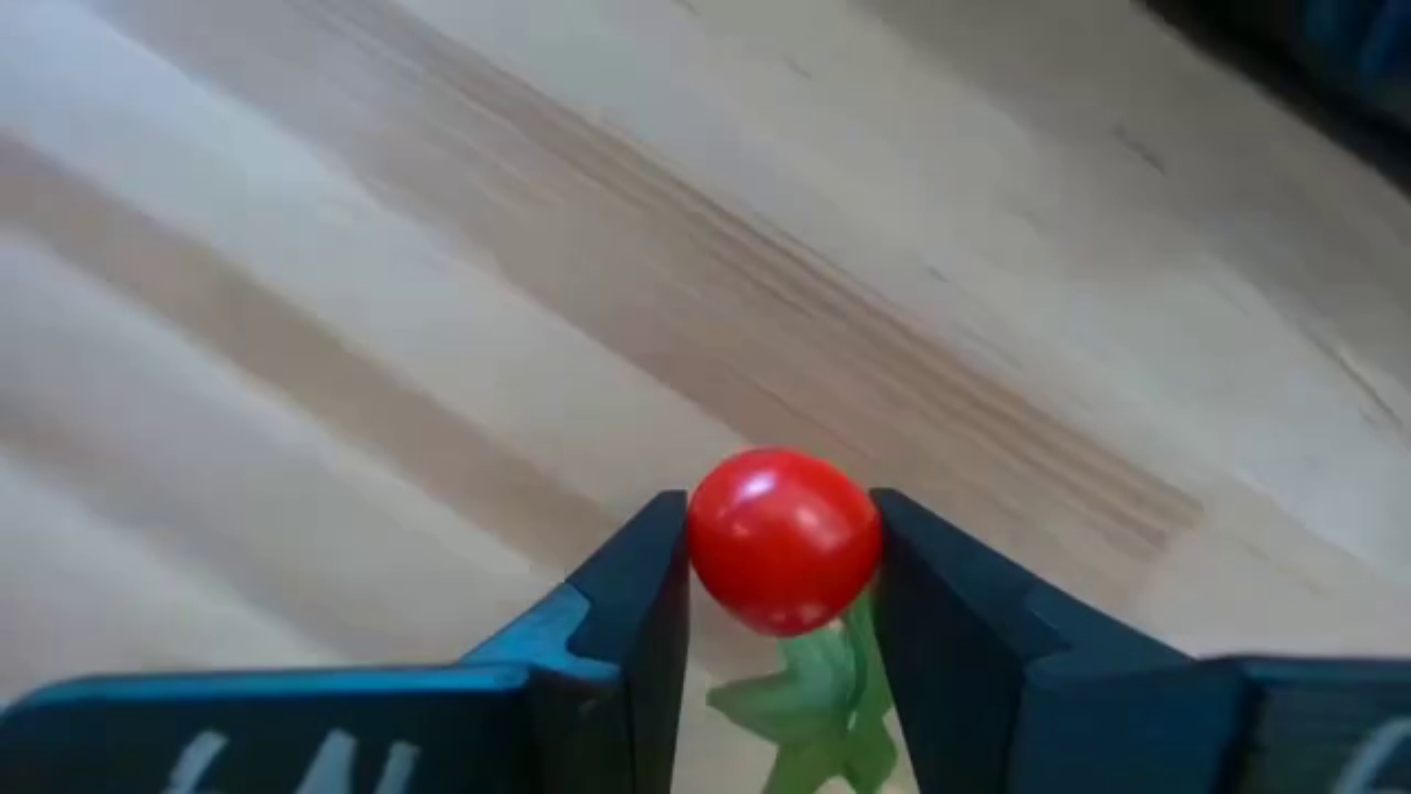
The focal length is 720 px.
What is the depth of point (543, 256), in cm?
12.9
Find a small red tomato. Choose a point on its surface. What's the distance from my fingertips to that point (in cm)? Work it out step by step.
Where the fingertips would meet: at (788, 524), depth ≈ 10.9 cm
Small red tomato: at (781, 517), depth ≈ 9.0 cm
Ahead = object depth - fingertip depth = 9.0 - 10.9 = -1.9 cm
Right of the fingertips ≈ -0.3 cm
Down from the fingertips ≈ -0.4 cm
Distance = √(ahead² + right² + down²) = √((-1.9)² + (-0.3)² + (-0.4)²) = 2.0 cm
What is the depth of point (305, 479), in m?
0.138
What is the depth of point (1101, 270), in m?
0.123
